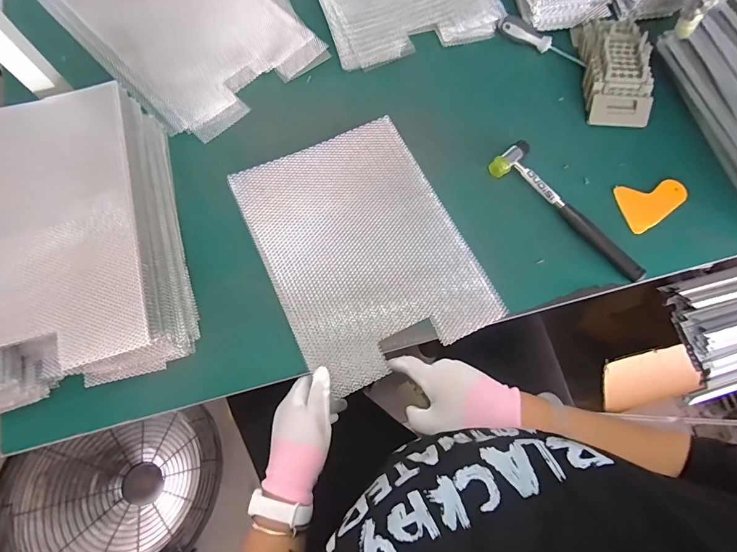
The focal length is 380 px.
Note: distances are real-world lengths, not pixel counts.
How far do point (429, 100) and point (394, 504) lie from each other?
0.538 m

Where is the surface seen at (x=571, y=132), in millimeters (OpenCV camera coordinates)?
(303, -215, 569)

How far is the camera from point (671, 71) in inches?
22.43

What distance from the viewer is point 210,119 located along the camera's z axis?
0.556m

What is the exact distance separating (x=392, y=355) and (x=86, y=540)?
761 mm

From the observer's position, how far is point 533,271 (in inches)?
22.32

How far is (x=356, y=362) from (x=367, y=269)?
12.1cm

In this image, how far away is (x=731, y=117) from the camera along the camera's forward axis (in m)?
0.517

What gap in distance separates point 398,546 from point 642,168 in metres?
0.605

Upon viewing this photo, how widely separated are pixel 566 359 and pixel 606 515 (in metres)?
1.003

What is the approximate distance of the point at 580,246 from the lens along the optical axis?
1.705ft

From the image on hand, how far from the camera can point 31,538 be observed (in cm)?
69.0

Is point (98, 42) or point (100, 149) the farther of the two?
point (98, 42)

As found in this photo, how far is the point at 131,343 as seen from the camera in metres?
0.371

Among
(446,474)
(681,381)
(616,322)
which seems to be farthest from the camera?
(616,322)

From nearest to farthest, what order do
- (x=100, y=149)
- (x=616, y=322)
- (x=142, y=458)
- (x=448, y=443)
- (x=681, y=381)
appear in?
(x=448, y=443), (x=100, y=149), (x=681, y=381), (x=142, y=458), (x=616, y=322)

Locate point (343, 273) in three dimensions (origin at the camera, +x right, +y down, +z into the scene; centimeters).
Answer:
(-3.3, -0.3, 49.7)

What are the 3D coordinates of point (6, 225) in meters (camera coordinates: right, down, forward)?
(-0.428, -0.059, 0.440)

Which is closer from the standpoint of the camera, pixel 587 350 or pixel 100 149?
pixel 100 149

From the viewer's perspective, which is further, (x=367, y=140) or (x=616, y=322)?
(x=616, y=322)

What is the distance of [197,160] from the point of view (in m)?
0.537

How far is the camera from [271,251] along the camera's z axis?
0.489 meters

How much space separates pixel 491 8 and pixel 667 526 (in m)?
0.699
